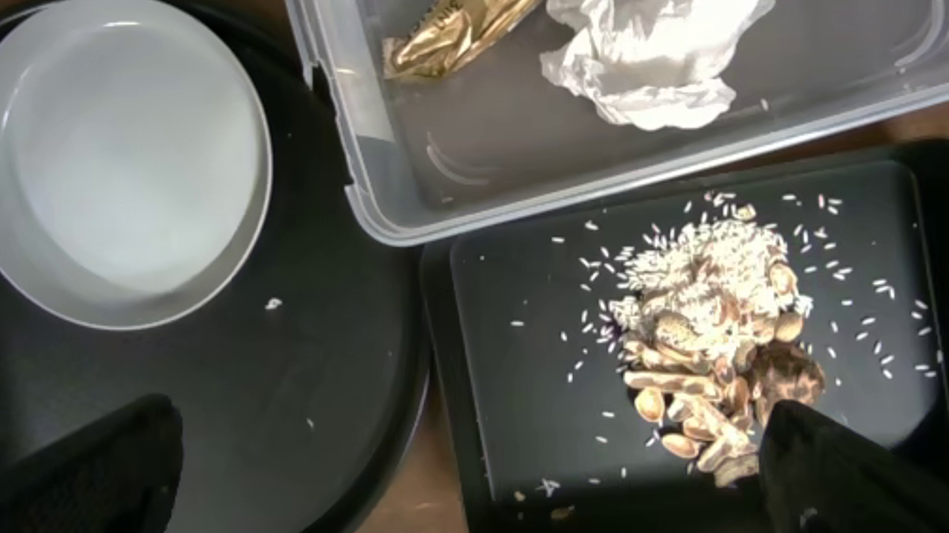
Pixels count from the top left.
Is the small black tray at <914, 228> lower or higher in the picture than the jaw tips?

higher

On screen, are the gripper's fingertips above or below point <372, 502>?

above

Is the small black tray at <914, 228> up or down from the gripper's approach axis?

down

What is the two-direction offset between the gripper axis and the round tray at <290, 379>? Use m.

left: 0.104, then down: 0.167

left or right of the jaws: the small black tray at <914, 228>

right

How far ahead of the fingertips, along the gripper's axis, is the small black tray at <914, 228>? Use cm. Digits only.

21.3

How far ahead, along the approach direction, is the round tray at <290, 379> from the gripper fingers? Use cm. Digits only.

20.7

